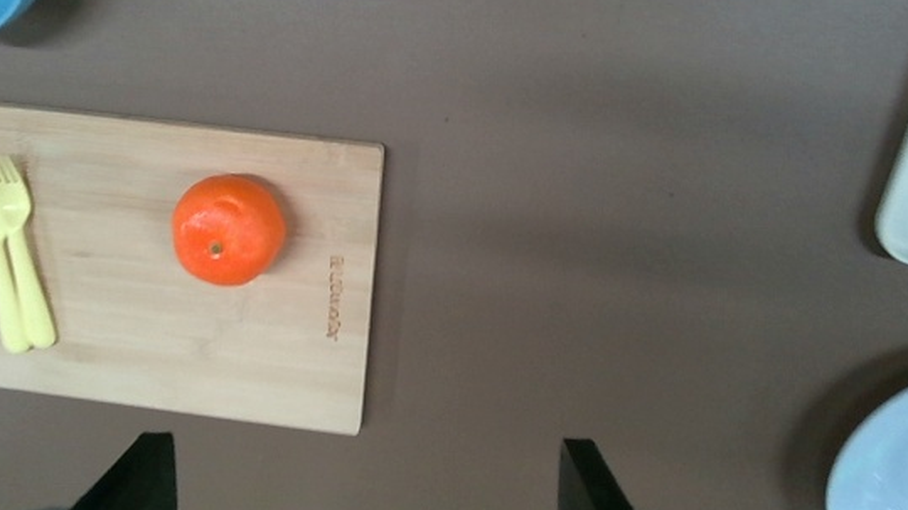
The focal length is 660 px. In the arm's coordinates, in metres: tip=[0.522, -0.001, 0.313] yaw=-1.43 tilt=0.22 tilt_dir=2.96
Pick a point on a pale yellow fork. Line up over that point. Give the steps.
Pale yellow fork: pixel (12, 194)
Going straight down, the gripper lands at: (426, 182)
Offset right in the image ~ -0.303 m
Offset up in the image ~ -0.005 m
Image right, in the arm's axes = (cos(yaw), sin(yaw)) = (cos(-1.43), sin(-1.43)) = (0.140, -0.990)
Image up, in the arm's axes = (-sin(yaw), cos(yaw)) = (0.990, 0.140)
Move = offset right * image right + offset up * image up = -0.303 * (0.140, -0.990) + (-0.005) * (0.990, 0.140) = (-0.047, 0.299) m
Goal = tip + move = (0.522, -0.001) + (-0.047, 0.299) = (0.475, 0.298) m
Distance to move = sqrt((-0.047)**2 + 0.299**2) = 0.303 m
Lined up before the move (within 0.02 m)? 0.303 >= 0.02, so no
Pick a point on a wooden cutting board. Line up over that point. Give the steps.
Wooden cutting board: pixel (263, 350)
Going straight down, the gripper lands at: (426, 182)
Offset right in the image ~ -0.129 m
Offset up in the image ~ -0.133 m
Image right, in the arm's axes = (cos(yaw), sin(yaw)) = (cos(-1.43), sin(-1.43)) = (0.140, -0.990)
Image up, in the arm's axes = (-sin(yaw), cos(yaw)) = (0.990, 0.140)
Move = offset right * image right + offset up * image up = -0.129 * (0.140, -0.990) + (-0.133) * (0.990, 0.140) = (-0.150, 0.109) m
Goal = tip + move = (0.522, -0.001) + (-0.150, 0.109) = (0.372, 0.108) m
Distance to move = sqrt((-0.150)**2 + 0.109**2) = 0.185 m
Lined up before the move (within 0.02 m)? 0.185 >= 0.02, so no
